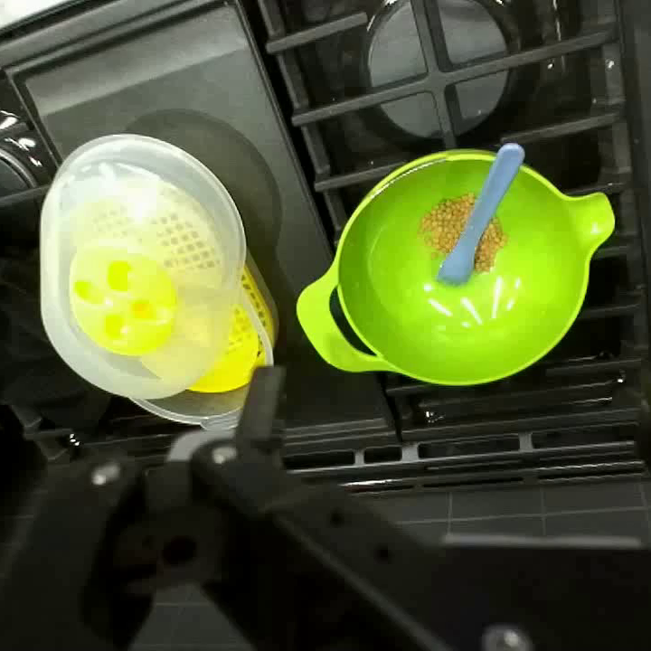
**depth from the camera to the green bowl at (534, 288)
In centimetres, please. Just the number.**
52.2

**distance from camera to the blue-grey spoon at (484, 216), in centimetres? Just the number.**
49.0

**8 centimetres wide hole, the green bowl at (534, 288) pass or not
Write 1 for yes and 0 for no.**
0

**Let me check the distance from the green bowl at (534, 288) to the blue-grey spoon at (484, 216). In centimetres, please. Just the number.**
7.7

